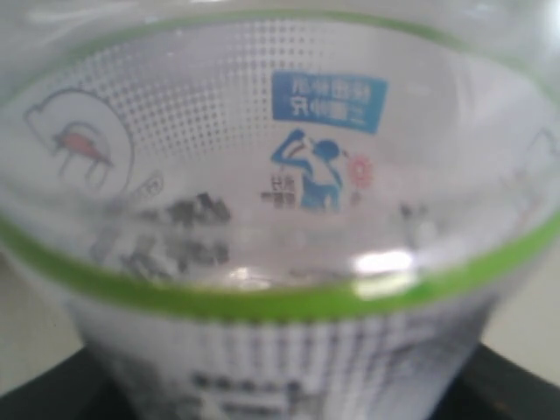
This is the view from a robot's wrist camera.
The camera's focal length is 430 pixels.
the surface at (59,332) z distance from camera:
17.0 centimeters
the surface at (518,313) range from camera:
23.9 centimeters
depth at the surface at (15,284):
17.6 centimeters
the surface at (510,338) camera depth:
22.7 centimeters
